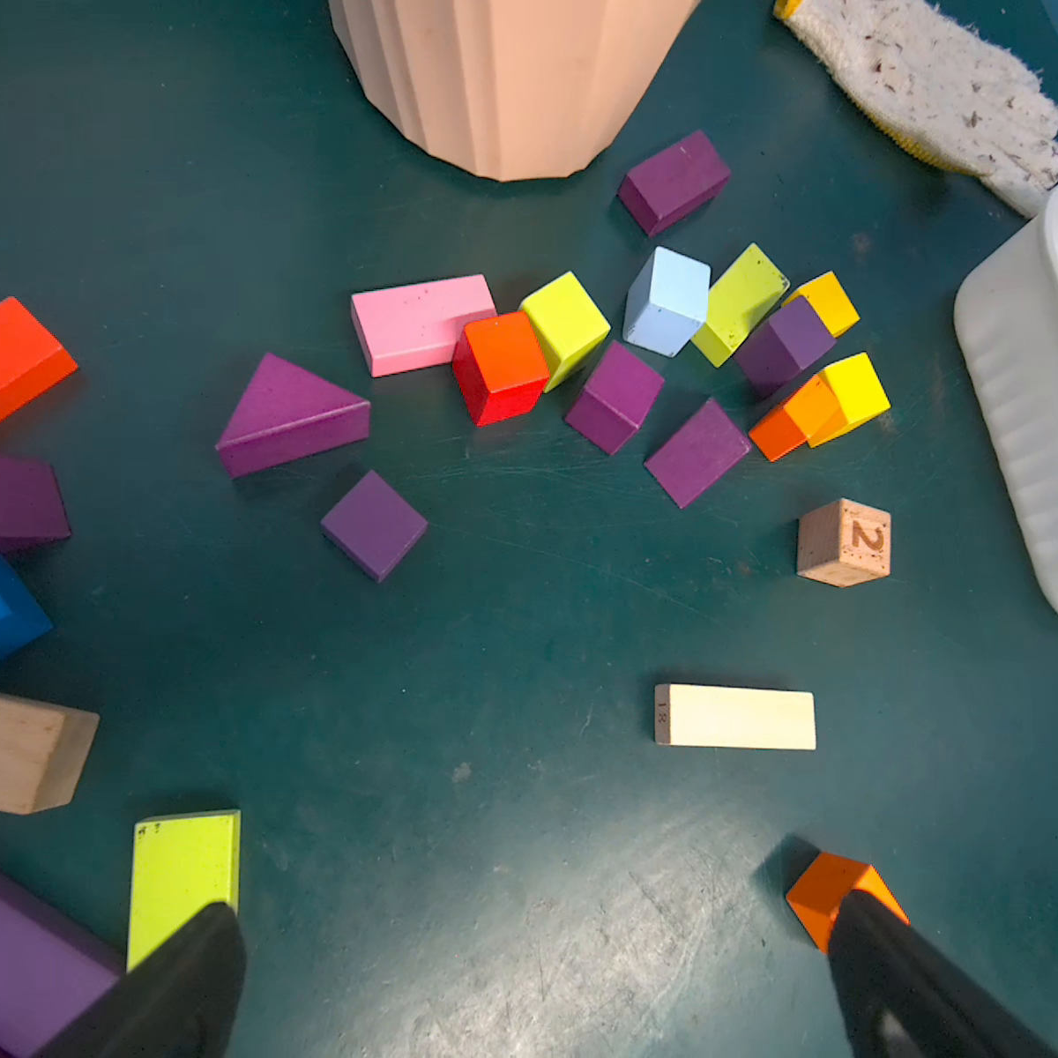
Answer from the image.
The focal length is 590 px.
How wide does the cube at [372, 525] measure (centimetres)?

3.2 centimetres

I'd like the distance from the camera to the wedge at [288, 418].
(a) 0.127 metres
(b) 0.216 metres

b

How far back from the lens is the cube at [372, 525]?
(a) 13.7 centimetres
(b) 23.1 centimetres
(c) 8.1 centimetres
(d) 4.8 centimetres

b

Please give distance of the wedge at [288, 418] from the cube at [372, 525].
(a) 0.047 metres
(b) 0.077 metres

a

